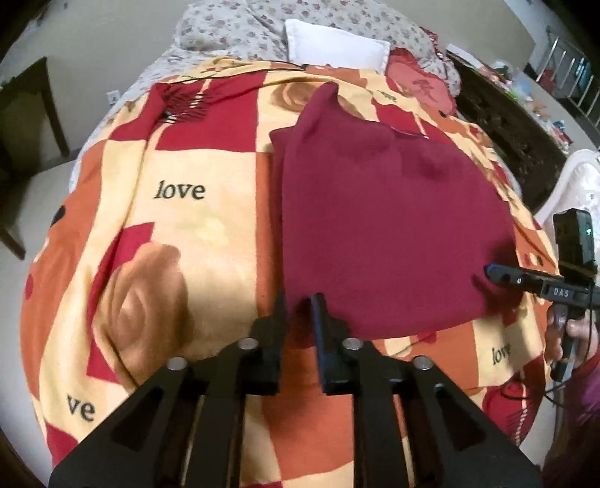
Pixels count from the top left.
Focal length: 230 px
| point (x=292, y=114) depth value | 298mm |
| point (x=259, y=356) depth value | 76mm |
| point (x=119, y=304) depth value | 141mm |
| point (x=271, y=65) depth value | 407mm |
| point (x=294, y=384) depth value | 158mm |
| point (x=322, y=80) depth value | 352mm |
